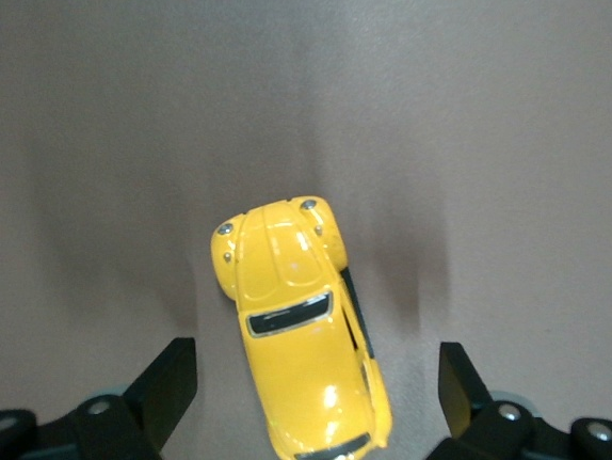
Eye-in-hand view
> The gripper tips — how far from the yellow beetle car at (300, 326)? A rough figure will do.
Estimated at 4 cm.
